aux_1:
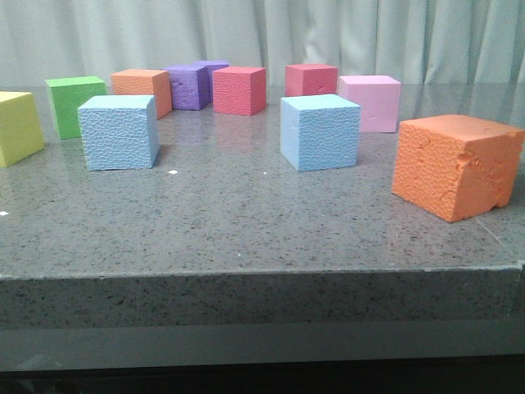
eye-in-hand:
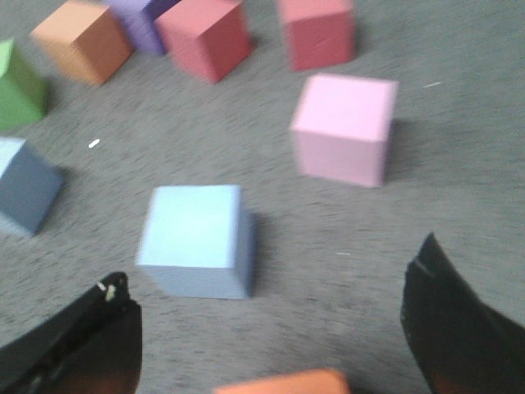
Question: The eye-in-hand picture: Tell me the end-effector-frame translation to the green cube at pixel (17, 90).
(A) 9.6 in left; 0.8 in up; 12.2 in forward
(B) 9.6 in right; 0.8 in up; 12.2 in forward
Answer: A

